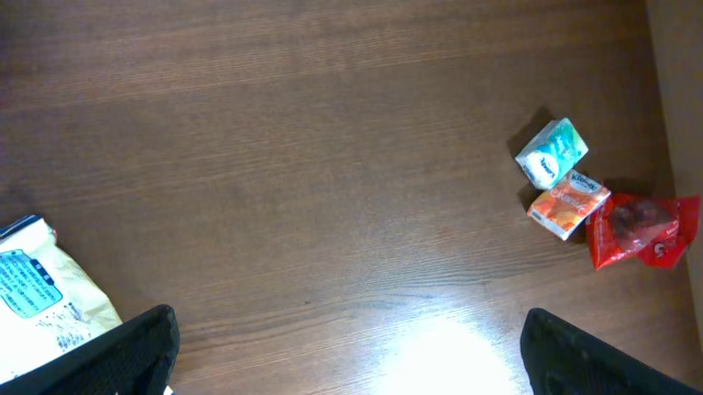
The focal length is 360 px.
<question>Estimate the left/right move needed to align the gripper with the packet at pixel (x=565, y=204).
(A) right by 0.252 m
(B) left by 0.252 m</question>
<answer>A</answer>
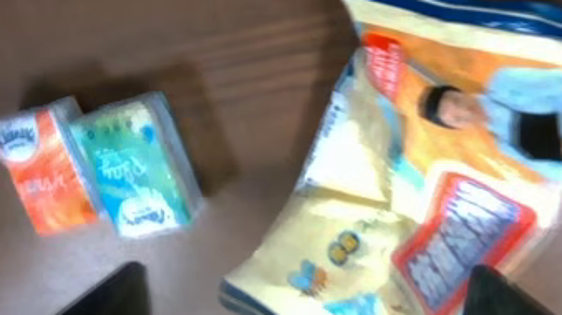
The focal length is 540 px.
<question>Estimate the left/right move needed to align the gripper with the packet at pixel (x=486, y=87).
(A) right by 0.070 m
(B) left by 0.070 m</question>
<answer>A</answer>
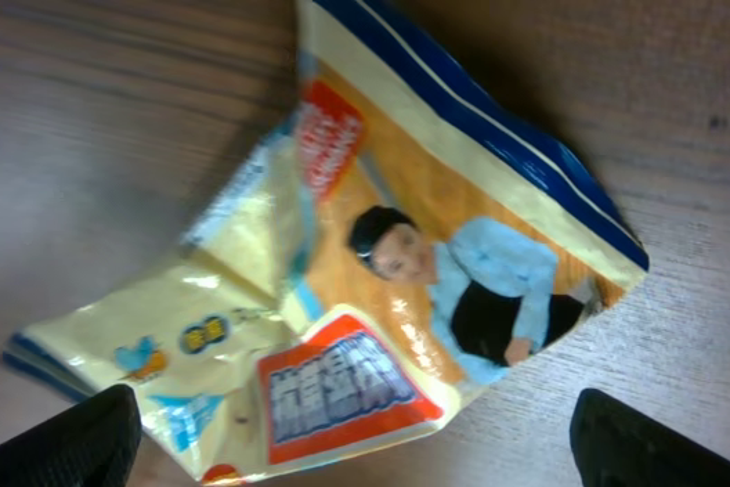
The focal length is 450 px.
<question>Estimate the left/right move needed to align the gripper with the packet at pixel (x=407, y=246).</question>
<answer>right by 0.014 m</answer>
